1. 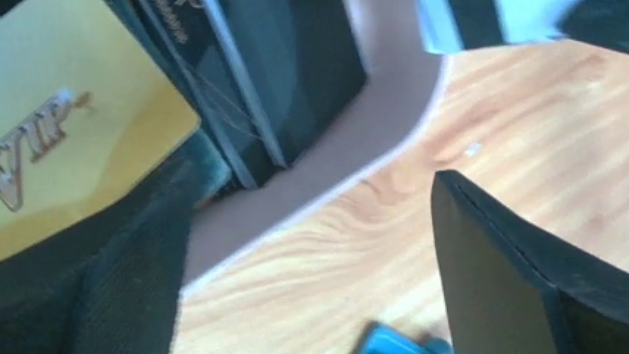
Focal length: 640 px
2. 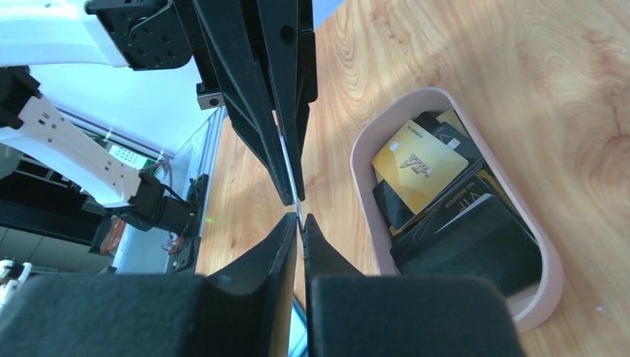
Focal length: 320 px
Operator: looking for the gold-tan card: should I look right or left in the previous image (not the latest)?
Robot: left
